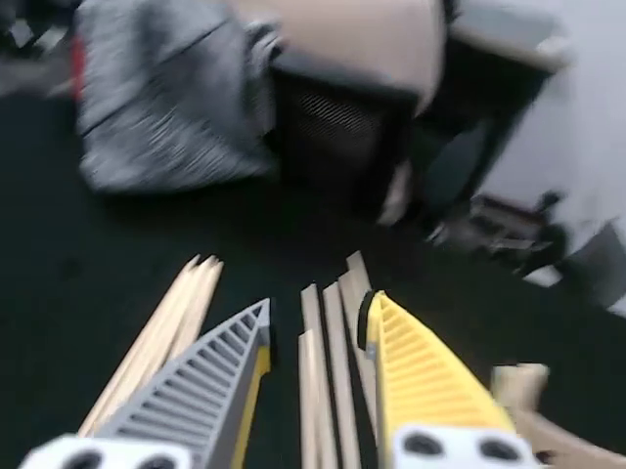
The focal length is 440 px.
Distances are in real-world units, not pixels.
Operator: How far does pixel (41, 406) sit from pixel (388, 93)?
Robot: ~0.381m
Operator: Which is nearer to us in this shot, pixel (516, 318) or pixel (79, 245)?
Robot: pixel (79, 245)
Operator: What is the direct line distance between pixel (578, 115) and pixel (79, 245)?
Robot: ~1.359m
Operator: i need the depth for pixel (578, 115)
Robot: ~1.271m
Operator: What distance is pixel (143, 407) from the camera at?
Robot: ~0.085m
